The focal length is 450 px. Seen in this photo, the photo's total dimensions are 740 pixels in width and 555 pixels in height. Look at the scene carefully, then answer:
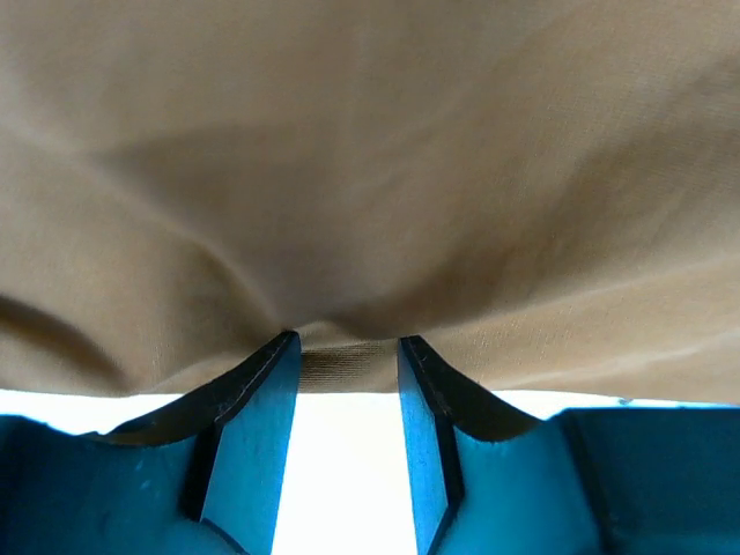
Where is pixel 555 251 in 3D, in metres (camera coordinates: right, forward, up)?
(0.053, 0.125, 0.009)

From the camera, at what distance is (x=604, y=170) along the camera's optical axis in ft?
0.366

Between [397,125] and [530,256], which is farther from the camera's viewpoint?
[530,256]

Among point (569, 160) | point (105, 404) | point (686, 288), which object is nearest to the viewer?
point (569, 160)

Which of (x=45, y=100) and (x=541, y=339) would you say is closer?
(x=45, y=100)

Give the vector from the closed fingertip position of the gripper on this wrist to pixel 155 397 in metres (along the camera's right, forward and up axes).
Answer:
(-0.070, 0.013, -0.024)

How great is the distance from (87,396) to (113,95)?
0.106 meters

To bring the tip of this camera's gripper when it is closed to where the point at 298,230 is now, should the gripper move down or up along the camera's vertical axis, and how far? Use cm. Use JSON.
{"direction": "up", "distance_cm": 3.1}

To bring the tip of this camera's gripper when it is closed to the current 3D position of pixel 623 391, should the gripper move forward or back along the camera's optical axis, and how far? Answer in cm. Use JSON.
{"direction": "forward", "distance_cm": 3.1}

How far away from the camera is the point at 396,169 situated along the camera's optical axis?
11.2 centimetres

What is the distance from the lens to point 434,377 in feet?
0.322

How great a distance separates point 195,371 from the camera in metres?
0.154

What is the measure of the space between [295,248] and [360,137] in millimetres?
36

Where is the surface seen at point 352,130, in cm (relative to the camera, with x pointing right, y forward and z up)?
(-0.3, 10.5, 3.6)

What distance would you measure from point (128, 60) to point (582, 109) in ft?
0.328

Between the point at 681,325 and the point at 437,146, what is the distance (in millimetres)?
105

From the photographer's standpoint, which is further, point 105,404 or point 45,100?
point 105,404

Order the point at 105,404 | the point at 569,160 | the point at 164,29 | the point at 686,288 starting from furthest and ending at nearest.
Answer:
the point at 105,404 → the point at 686,288 → the point at 569,160 → the point at 164,29

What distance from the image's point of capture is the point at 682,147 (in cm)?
10.7

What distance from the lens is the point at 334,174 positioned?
0.111m

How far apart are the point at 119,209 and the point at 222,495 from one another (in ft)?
0.275

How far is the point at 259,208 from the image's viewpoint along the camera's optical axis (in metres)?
0.116

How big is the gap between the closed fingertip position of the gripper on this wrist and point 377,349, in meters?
0.011

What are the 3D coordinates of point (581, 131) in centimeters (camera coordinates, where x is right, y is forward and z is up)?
(5.1, 10.6, 3.6)

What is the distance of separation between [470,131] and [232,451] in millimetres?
86

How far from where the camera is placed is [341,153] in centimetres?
10.8

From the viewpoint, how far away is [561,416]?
0.034 m
